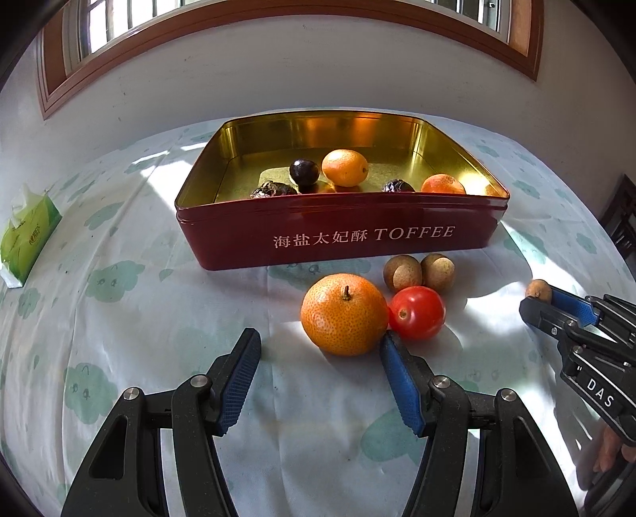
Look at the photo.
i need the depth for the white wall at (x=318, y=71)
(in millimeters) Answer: 419 millimeters
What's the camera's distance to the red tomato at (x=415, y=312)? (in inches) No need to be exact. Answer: 4 inches
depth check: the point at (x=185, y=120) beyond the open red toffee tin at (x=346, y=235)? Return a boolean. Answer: True
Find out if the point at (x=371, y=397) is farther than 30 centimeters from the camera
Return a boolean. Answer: False
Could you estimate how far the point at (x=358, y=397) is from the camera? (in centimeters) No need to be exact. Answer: 11 centimeters
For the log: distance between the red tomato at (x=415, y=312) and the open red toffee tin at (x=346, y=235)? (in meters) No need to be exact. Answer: 0.06 meters
